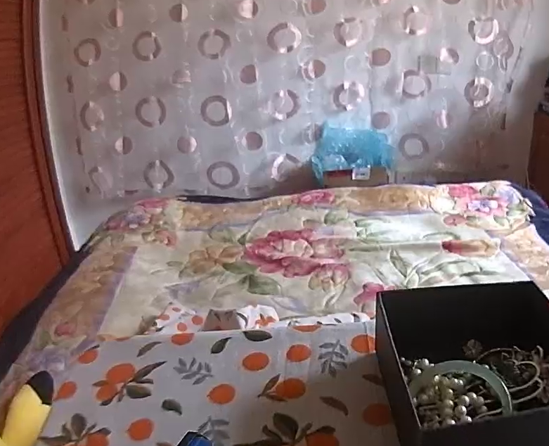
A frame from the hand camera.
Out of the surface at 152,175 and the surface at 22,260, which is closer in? surface at 22,260
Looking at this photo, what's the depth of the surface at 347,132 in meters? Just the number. 2.07
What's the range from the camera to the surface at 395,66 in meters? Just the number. 1.94
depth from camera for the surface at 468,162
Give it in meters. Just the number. 2.05
